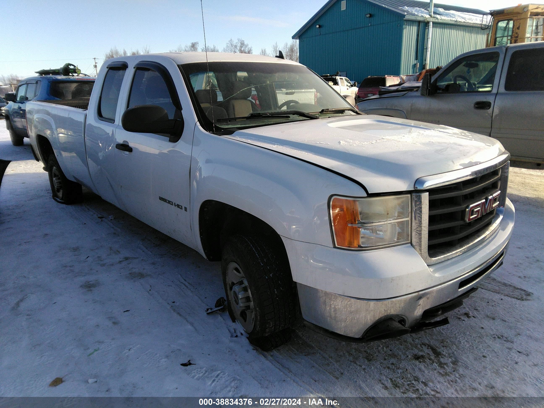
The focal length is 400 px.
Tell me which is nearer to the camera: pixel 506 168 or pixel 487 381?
pixel 487 381

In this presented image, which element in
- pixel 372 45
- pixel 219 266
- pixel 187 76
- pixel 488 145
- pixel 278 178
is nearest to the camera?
pixel 278 178

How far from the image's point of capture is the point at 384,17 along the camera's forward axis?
85.9 feet

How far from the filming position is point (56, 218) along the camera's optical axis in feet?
16.7

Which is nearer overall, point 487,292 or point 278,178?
point 278,178

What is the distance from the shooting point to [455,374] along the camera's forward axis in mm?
2242

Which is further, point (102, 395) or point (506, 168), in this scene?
point (506, 168)

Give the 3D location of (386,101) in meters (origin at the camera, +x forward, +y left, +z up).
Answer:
(6.76, -1.94, 1.74)

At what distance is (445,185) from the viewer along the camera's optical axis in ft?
6.52

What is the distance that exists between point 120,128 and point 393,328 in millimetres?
2832

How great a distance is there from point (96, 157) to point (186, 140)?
1.73 m

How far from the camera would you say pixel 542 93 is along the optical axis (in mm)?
4859

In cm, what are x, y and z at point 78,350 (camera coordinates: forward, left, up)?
(250, 122, -92)

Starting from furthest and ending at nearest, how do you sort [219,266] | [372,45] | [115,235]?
[372,45], [115,235], [219,266]

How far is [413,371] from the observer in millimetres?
2283

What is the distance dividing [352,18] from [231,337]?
97.3 ft

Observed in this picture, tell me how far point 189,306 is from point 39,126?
4147 mm

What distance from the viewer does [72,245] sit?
4.21 m

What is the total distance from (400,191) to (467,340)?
4.29ft

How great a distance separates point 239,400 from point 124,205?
2.38 m

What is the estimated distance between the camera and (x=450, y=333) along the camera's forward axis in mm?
2609

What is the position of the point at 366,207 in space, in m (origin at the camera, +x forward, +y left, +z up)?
(1.85, -0.44, -0.01)

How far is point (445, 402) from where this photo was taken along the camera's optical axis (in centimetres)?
206
